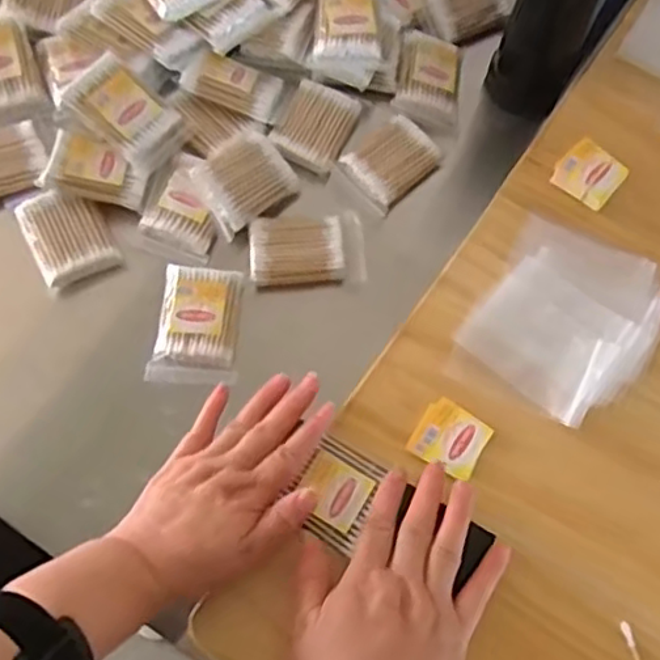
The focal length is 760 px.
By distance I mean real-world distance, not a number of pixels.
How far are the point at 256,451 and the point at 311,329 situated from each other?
0.487 ft

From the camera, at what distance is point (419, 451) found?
0.509 meters

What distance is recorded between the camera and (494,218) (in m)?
0.576

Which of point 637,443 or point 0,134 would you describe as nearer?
point 637,443

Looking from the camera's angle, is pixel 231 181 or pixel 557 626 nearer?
pixel 557 626

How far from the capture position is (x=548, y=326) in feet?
1.776

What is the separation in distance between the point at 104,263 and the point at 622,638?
17.96 inches

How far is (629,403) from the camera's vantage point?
20.65 inches

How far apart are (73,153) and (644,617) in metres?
0.531

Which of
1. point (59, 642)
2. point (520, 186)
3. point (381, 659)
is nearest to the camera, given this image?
point (59, 642)

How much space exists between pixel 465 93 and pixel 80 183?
1.127ft

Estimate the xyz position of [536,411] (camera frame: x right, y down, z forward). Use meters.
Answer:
(0.143, 0.057, 0.519)

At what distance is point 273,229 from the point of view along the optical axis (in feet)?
1.989

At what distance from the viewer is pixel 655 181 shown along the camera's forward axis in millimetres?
589

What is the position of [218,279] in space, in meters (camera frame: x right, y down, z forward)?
(-0.086, -0.039, 0.591)

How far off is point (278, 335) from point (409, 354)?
12.0 centimetres

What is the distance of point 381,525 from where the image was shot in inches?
18.58

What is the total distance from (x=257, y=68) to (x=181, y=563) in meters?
0.427

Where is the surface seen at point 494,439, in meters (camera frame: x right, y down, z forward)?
(0.112, 0.075, 0.514)

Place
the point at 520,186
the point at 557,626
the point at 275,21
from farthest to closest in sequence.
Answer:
the point at 275,21 → the point at 520,186 → the point at 557,626

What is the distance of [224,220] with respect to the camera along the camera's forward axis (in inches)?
23.83

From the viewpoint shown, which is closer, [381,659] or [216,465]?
[381,659]

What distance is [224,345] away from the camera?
575mm
